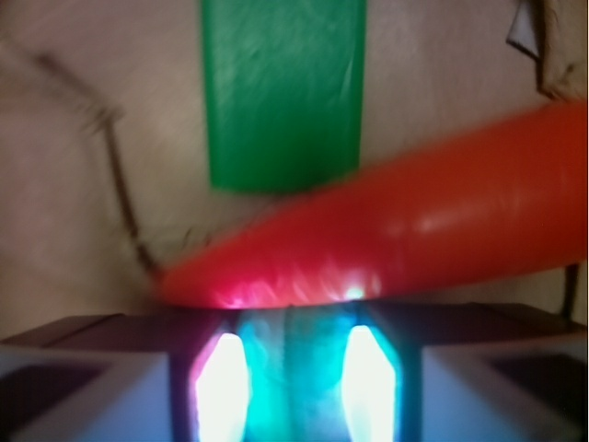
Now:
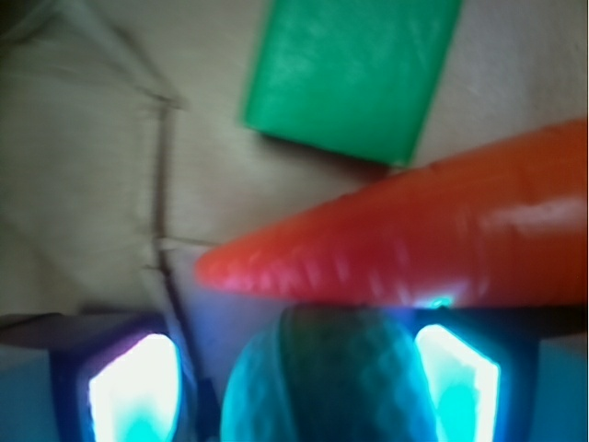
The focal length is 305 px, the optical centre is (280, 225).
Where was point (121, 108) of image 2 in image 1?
[66, 128]
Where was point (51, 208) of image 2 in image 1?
[30, 230]
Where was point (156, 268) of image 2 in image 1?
[139, 261]
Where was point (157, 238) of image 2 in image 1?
[133, 235]
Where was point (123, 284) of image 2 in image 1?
[114, 278]
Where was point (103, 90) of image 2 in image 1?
[46, 115]
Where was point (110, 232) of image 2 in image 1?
[90, 238]
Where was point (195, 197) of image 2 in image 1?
[155, 193]
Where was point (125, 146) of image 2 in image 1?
[81, 162]
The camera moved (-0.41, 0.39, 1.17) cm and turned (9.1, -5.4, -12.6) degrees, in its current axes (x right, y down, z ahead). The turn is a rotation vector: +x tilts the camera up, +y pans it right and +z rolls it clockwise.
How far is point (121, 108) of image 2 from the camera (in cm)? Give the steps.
In image 1: (66, 128)
Lens distortion: too large to triangulate
Depth by eye ≈ 6.1 cm
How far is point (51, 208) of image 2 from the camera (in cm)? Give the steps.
In image 1: (30, 230)
Lens distortion: too large to triangulate
Depth by eye ≈ 6.6 cm
